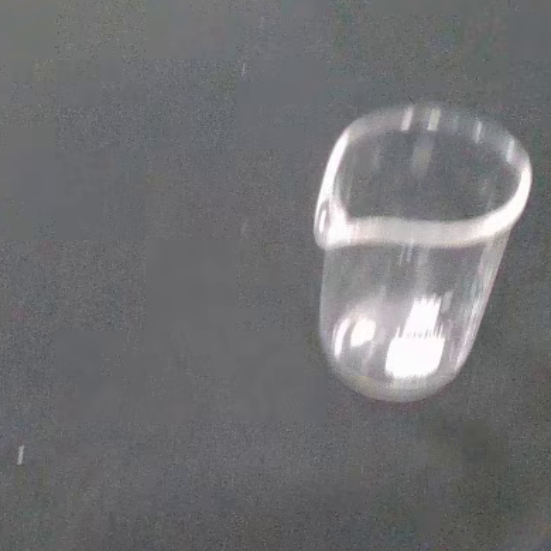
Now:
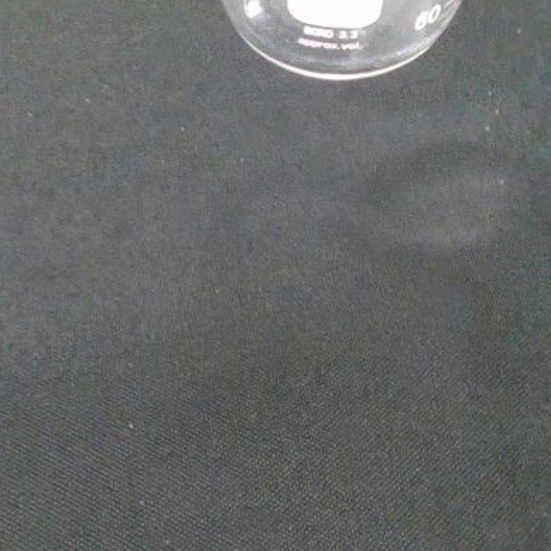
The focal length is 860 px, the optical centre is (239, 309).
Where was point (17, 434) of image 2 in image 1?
out of view
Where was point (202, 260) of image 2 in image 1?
[265, 425]
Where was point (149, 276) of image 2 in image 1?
[227, 438]
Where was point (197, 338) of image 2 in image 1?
[265, 484]
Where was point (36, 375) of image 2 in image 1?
[151, 514]
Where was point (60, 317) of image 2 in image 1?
[164, 471]
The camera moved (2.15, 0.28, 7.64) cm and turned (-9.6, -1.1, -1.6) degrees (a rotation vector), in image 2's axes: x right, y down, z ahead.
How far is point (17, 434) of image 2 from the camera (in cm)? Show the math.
Match in image 1: out of view, so can't triangulate
Depth by eye ≈ 17.9 cm
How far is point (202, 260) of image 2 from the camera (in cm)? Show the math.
Match in image 1: (265, 425)
Lens distortion: small
With the camera's turn undone = (265, 425) rotated by (9.6, 1.1, 1.6) degrees = (280, 281)
Shift in x = 280 - 202 = 78 px
Pixels from centre = 280 - 239 = 41 px
Depth = (focal length × move right - pixels from centre × move ahead) / shift = (860 × 2.15 - 41 × 7.64) / 78 = (1849 - 313.24) / 78 = 1535.76 / 78 = 19.7 cm
